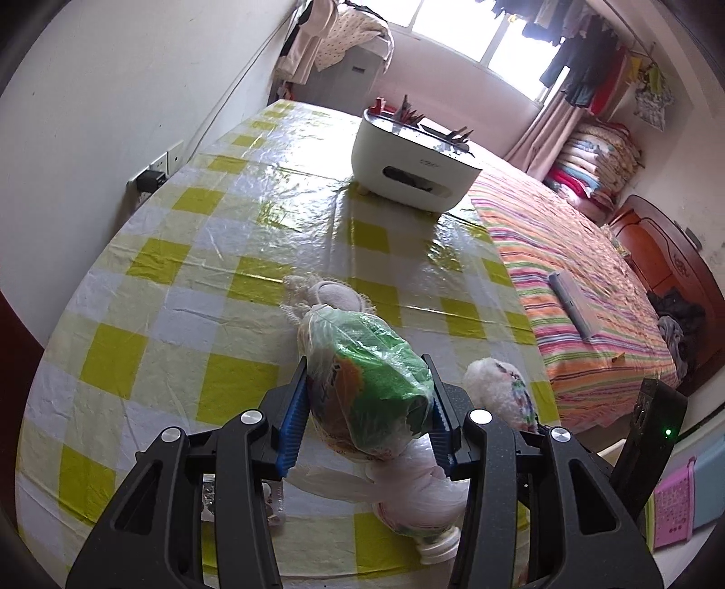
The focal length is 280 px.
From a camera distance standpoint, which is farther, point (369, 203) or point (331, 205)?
point (369, 203)

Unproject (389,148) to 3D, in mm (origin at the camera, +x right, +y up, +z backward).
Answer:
(34, 206, -349)

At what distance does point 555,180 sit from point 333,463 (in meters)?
2.957

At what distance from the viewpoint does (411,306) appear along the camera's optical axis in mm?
297

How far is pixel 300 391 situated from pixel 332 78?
6.717ft

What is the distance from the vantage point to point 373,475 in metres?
0.092

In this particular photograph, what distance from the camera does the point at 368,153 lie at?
1.184 feet

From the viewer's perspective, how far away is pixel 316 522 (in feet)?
0.452

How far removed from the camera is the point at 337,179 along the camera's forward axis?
42.8 centimetres

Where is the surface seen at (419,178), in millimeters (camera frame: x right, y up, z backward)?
(81, 175, -382)

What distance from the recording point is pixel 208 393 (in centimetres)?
16.9

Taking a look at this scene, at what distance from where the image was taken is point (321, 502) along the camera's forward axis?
149 mm

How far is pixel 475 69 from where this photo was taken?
5.785 ft

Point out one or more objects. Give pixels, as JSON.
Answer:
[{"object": "clear plastic bag", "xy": [363, 385]}]

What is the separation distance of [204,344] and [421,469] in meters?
0.180

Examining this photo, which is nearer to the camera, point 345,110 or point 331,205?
point 331,205

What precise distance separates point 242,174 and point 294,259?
0.629 feet

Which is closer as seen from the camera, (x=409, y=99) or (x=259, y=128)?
(x=259, y=128)
